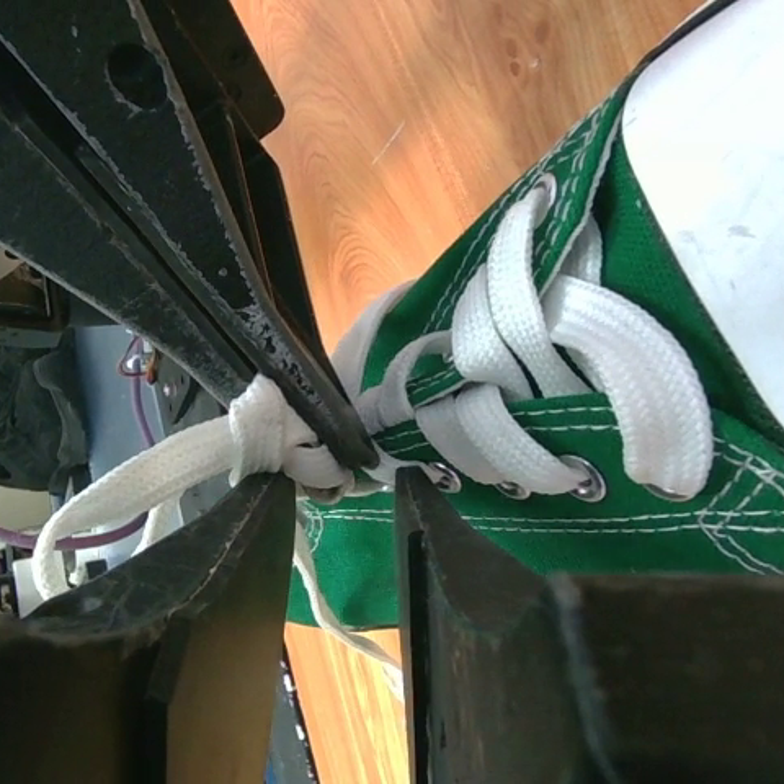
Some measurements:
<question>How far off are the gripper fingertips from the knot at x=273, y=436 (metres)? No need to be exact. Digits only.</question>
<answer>0.03</answer>
